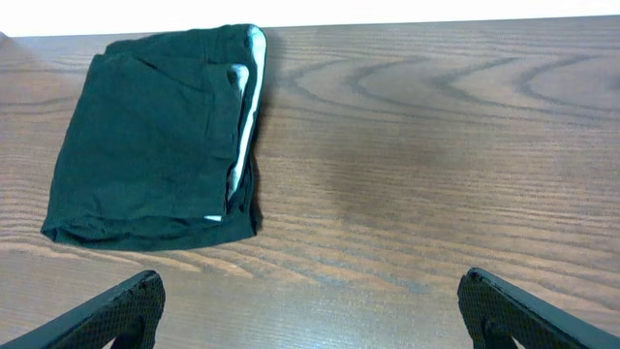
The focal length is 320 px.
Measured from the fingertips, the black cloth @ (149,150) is 33.0 cm away.
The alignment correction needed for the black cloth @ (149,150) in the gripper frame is 18.8 cm left and 6.1 cm down.
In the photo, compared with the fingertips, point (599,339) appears lower.
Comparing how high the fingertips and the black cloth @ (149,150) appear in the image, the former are lower.
